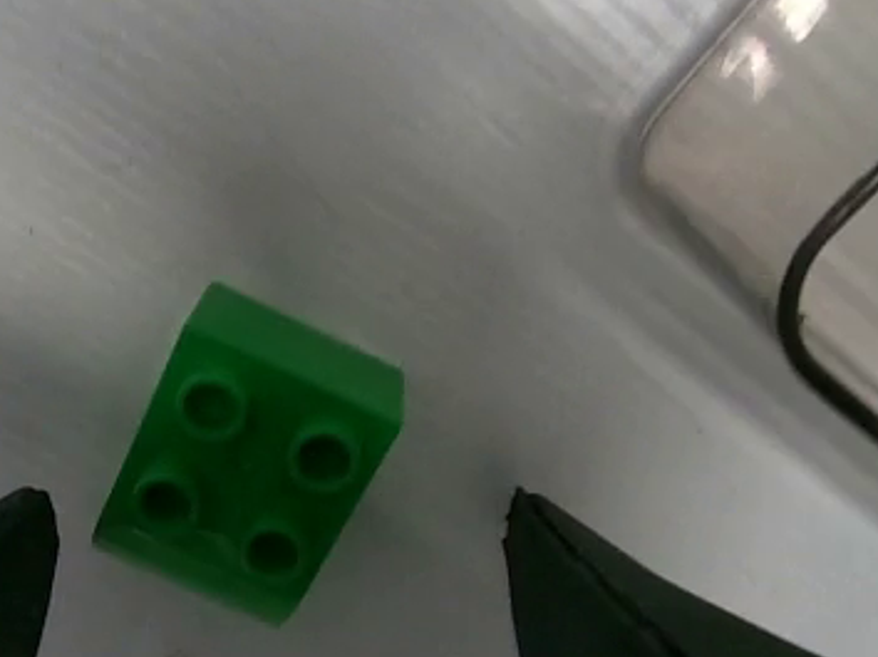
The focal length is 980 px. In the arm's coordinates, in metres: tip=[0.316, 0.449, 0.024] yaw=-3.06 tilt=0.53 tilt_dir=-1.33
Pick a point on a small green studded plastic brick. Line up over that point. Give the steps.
Small green studded plastic brick: at (274, 420)
Spot straight below the gripper: (279, 516)
Gap right in the picture ≈ 0.002 m
Gap up in the picture ≈ 0.023 m
Picture right, in the arm's axes = (cos(yaw), sin(yaw)) = (cos(-3.06), sin(-3.06)) = (-0.997, -0.082)
Picture up, in the arm's axes = (-sin(yaw), cos(yaw)) = (0.082, -0.997)
Move = gap right * picture right + gap up * picture up = 0.002 * (-0.997, -0.082) + 0.023 * (0.082, -0.997) = (0.000, -0.023) m
Target = tip + move = (0.316, 0.449) + (0.000, -0.023) = (0.316, 0.426) m
Length of the move = sqrt(0.000^2 + (-0.023)^2) = 0.023 m
Lined up to begin with (within 0.02 m)? 0.023 >= 0.02, so no
